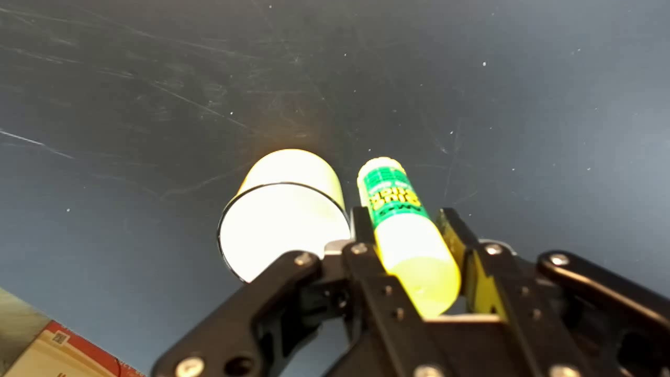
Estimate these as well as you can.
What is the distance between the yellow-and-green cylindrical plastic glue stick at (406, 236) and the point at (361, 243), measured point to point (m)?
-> 0.025 meters
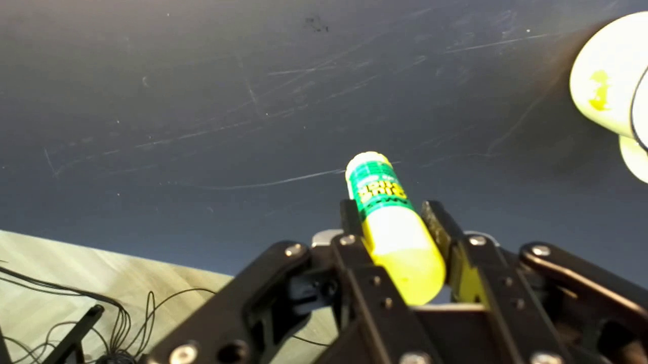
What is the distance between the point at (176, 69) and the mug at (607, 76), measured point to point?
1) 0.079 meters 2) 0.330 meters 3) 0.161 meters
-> 2
